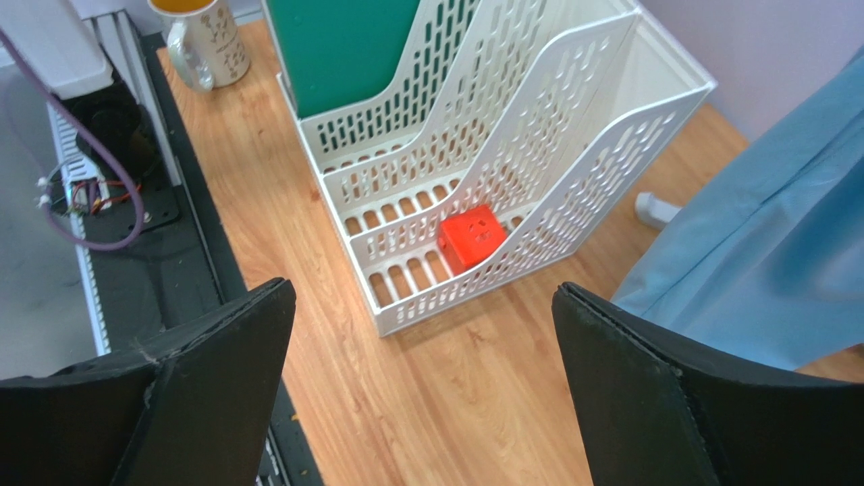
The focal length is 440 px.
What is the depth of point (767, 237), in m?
0.280
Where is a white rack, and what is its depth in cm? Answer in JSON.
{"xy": [574, 86], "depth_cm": 36.5}
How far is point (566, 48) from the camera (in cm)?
32.4
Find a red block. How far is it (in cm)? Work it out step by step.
Location: (472, 235)
Opposite edges: (442, 252), (498, 222)
Size in the image = √((498 − 442)² + (252 − 222)²) = 64 px
Actual size ≈ 7.1 cm
Depth = focal length × actual size / size in the image = 440 × 7.1 / 64 = 48.8 cm
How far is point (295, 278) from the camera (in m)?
0.504
